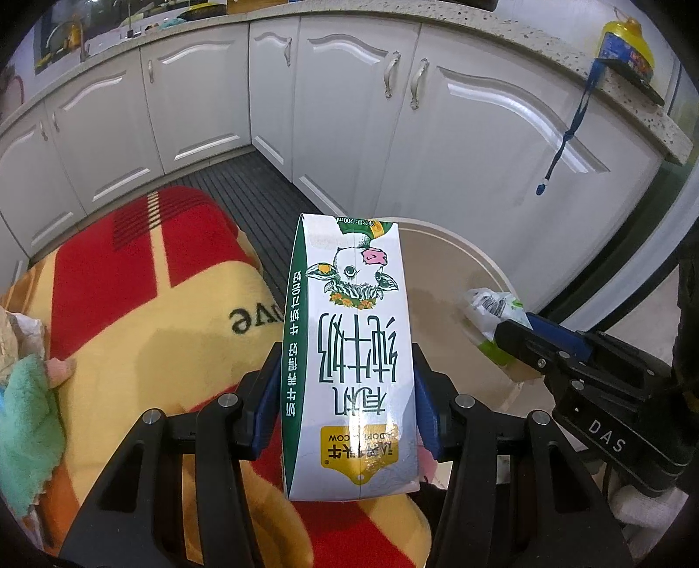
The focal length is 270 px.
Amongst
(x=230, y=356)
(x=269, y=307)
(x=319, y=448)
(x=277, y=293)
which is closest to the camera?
(x=319, y=448)

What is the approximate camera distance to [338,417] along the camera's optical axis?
8.3cm

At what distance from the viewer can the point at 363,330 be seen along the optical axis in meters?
0.096

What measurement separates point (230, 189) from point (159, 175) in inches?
16.01

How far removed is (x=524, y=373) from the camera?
13.5cm

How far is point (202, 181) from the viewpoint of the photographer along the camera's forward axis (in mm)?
1038

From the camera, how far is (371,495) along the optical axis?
7.4 centimetres

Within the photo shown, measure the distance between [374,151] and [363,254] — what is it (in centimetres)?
54.3

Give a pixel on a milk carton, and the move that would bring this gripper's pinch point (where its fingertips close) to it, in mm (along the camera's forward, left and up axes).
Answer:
[350, 345], offset (-38, -2, 14)

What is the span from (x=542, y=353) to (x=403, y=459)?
0.295 feet

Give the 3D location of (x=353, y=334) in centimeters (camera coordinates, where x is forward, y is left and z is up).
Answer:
(9.5, -0.2, -1.7)

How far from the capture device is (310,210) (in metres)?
0.962

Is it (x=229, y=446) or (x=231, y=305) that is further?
(x=231, y=305)

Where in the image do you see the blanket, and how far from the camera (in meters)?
(144,315), 0.143 meters

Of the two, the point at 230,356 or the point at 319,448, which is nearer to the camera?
the point at 319,448

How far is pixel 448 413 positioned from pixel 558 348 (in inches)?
3.31

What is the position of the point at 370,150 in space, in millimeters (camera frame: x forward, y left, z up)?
(568, -57, 315)

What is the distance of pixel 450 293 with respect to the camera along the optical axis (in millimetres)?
372

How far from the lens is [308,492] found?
0.237ft
